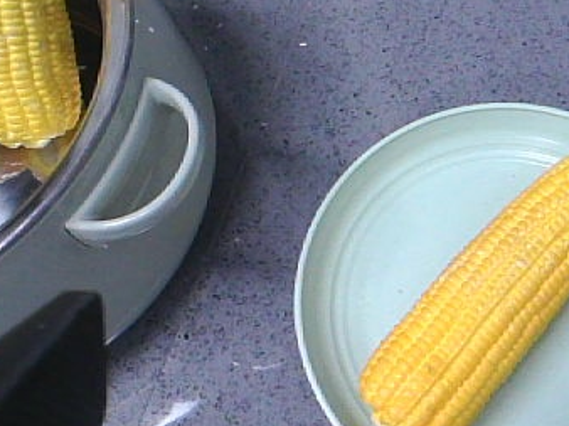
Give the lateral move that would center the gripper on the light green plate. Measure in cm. 3.9 to the right
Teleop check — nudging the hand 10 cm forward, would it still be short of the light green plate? Yes.
